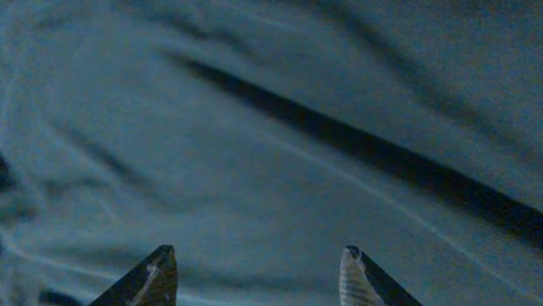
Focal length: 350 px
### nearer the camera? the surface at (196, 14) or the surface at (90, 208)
The surface at (196, 14) is closer.

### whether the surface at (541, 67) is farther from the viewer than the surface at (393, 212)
Nope

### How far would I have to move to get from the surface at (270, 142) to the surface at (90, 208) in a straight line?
Around 18.8 centimetres.

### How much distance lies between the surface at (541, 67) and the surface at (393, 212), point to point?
About 10.6 centimetres apart.

